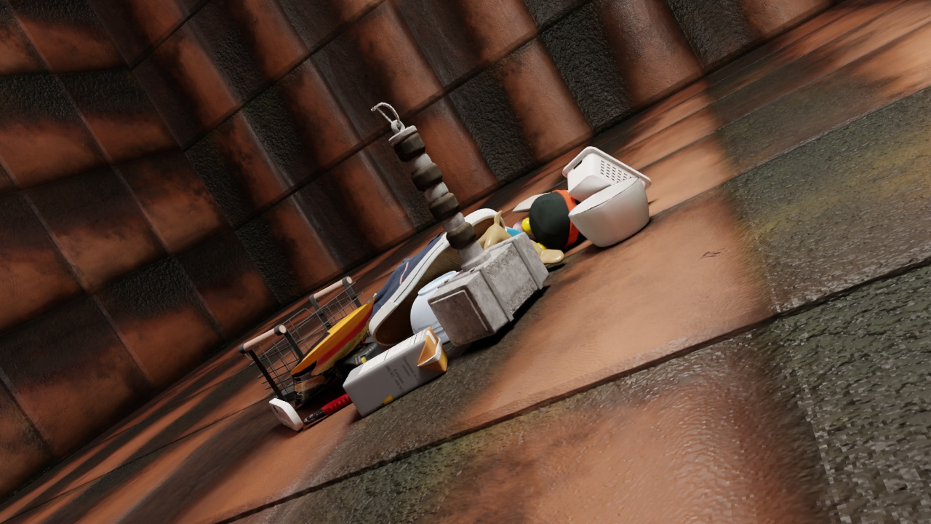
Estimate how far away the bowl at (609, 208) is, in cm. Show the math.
Edge pixels: (571, 222), (645, 185)
Physical size ~ 12.0 cm
Size in pixels = sqrt((645 - 571)**2 + (222 - 185)**2) = 83 px
Focal length ~ 670 px
Distance = focal length * physical size / size in pixels = 670 * 12.0 / 83 = 96.9 cm
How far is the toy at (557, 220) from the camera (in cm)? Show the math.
Edge pixels: (556, 189), (556, 249)
Physical size ~ 9.9 cm
Size in pixels = 249 - 189 = 60 px
Distance = focal length * physical size / size in pixels = 670 * 9.9 / 60 = 110.5 cm
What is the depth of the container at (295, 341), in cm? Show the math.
Edge pixels: (259, 377), (367, 299)
Physical size ~ 25.0 cm
Size in pixels = sqrt((367 - 259)**2 + (377 - 299)**2) = 133 px
Distance = focal length * physical size / size in pixels = 670 * 25.0 / 133 = 125.9 cm
